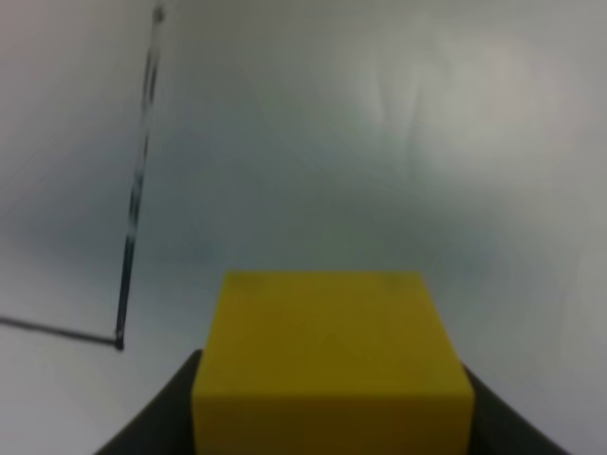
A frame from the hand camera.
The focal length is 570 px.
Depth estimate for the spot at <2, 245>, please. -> Estimated at 17.9 centimetres.
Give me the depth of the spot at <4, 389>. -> 19.7 centimetres.
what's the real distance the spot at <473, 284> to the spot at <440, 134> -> About 4.8 centimetres, straight-line.
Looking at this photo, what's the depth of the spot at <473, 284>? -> Roughly 17.6 centimetres.
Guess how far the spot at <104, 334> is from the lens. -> Depth: 18.8 centimetres.
